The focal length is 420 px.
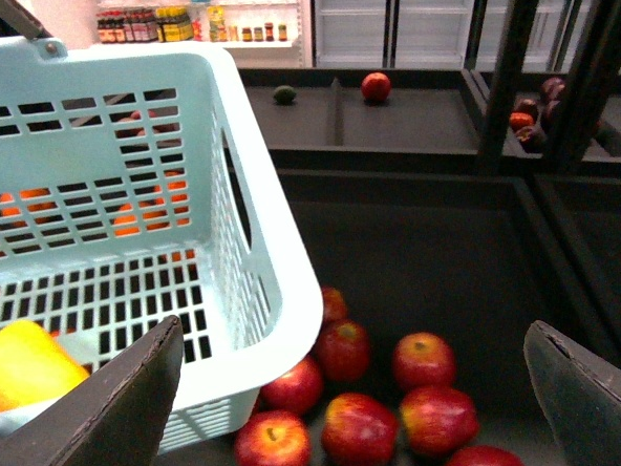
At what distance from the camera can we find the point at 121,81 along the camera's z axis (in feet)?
1.05

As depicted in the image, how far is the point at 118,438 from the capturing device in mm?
73

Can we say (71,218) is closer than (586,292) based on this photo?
Yes

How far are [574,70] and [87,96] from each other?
0.81m

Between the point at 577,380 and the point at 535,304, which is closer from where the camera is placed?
the point at 577,380

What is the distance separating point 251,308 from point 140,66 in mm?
202

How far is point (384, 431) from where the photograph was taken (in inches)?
16.09

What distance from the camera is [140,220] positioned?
403 mm

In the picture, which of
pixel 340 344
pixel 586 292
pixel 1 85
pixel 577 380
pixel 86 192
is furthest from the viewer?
pixel 586 292

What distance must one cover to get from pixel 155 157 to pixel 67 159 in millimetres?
68

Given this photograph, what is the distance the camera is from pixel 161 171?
37.5 cm

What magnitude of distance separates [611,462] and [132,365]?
0.09 meters

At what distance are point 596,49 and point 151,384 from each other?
892 mm

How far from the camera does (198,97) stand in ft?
1.11

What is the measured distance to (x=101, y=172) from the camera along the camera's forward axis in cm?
36.0

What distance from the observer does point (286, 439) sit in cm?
39.4

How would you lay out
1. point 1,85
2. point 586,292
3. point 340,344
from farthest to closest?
1. point 586,292
2. point 340,344
3. point 1,85

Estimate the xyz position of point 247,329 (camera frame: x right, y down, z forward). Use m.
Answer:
(-0.054, 0.082, 0.355)

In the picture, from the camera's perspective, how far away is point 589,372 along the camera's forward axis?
0.255 ft

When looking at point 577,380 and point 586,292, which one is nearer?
point 577,380

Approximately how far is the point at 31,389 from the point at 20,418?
17.6 cm

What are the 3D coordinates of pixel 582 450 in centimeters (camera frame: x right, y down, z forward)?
(5.3, 4.3, 7.9)

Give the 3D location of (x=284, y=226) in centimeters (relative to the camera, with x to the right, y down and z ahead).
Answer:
(-1.3, -0.3, 20.9)
